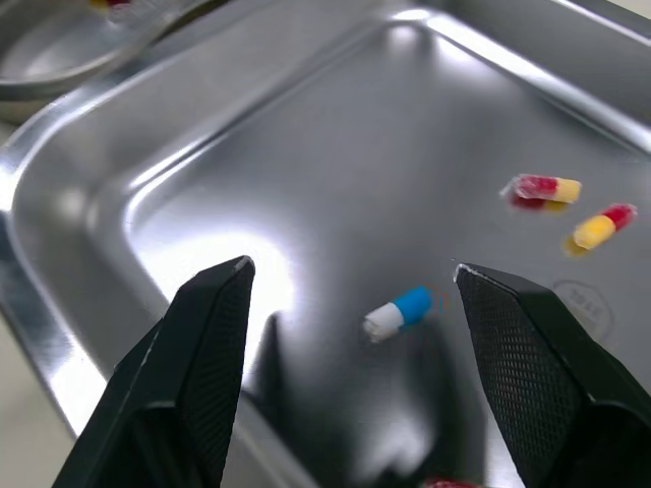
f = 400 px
Moving sideways at a steady speed, the red-yellow capsule at pixel <597, 229> would exit the picture slowest by heading which way, right or left?
Left.
Going to the red-yellow capsule at pixel <597, 229> after the blue-white capsule at pixel <410, 307>, would the gripper head left or right?
Right.
